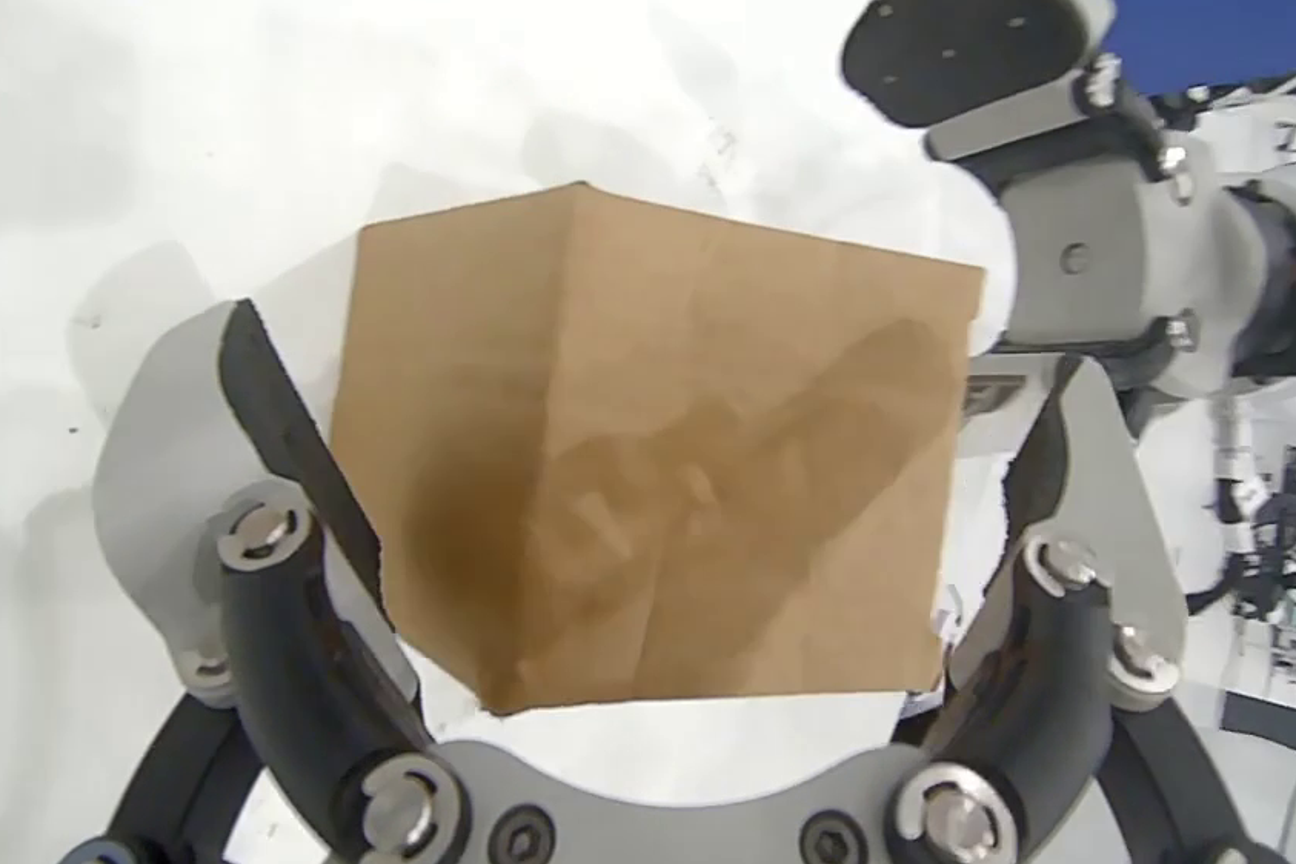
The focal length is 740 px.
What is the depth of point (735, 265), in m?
0.117
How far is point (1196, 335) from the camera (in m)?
0.189
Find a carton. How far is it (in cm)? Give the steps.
Position in the image: (649, 486)
Edges: (616, 702), (670, 208)
Apparent size = sqrt((670 - 616)**2 + (702 - 208)**2) = 497 px
True size ~ 7.8 cm
Distance = focal length * true size / apparent size = 740 * 7.8 / 497 = 11.6 cm
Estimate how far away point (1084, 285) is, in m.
0.190
